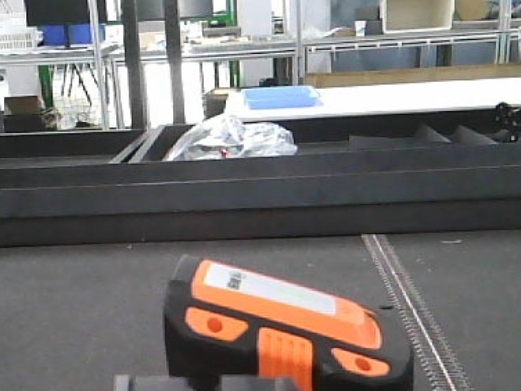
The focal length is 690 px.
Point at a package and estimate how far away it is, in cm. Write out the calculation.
Position in the image: (221, 137)
Edges: (179, 138), (291, 133)
Apparent span = sqrt((291 - 179)^2 + (138 - 133)^2) = 112 px
Physical span ≈ 26.9 cm
Depth = focal length * physical span / apparent span = 690 * 26.9 / 112 = 165.7 cm
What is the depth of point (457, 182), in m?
0.831
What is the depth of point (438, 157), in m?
1.049
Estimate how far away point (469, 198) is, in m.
0.836
